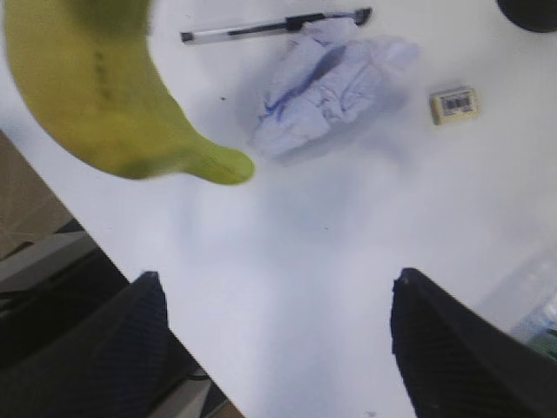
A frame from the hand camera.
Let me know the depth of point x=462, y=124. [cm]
34.0 centimeters.
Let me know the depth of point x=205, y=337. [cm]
32.9 centimeters.
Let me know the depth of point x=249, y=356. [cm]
32.9 centimeters.
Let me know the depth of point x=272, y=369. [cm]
32.8 centimeters.
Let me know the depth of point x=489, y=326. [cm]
8.7 centimeters.
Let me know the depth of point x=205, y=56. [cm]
34.4 centimeters.
